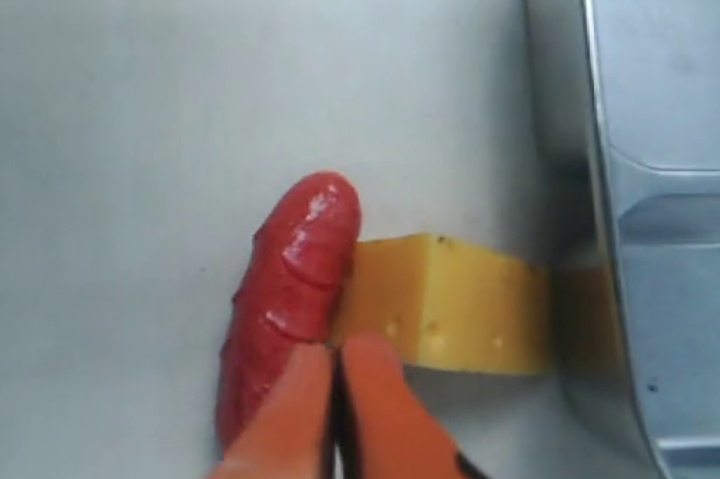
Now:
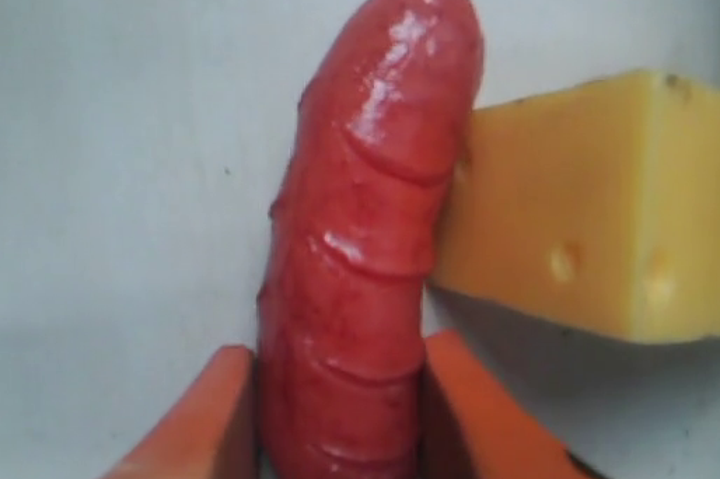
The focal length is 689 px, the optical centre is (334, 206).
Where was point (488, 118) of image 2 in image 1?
[362, 248]
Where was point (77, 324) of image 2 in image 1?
[102, 362]
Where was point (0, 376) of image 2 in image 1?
[48, 394]
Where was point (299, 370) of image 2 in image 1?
[247, 384]
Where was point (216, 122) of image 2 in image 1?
[201, 240]
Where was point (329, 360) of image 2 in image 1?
[266, 385]
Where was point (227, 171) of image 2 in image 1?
[205, 270]
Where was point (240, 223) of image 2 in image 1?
[211, 302]
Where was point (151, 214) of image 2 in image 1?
[156, 295]
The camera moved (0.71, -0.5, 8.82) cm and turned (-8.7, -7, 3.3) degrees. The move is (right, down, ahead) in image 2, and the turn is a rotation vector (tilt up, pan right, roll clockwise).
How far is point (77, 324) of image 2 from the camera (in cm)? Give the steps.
Same point in image 1: (102, 362)
Lens distortion: small
Without the rotation = (102, 362) rotated by (8.7, 7, -3.3) degrees = (203, 262)
Disparity in x = 203 - 77 = 126 px
Pixels from centre = 203 - 334 = -131 px
Depth = (focal length * move right - pixels from centre * move ahead) / disparity = (689 * 0.71 - (-131) * 8.82) / 126 = (489.19 - (-1155.42)) / 126 = 1644.61 / 126 = 13.1 cm
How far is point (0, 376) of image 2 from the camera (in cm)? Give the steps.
Same point in image 1: (48, 394)
Lens distortion: small
Without the rotation = (48, 394) rotated by (8.7, 7, -3.3) degrees = (157, 293)
Disparity in x = 157 - 0 = 157 px
Pixels from centre = 157 - 334 = -177 px
Depth = (focal length * move right - pixels from centre * move ahead) / disparity = (689 * 0.71 - (-177) * 8.82) / 157 = (489.19 - (-1561.14)) / 157 = 2050.33 / 157 = 13.1 cm
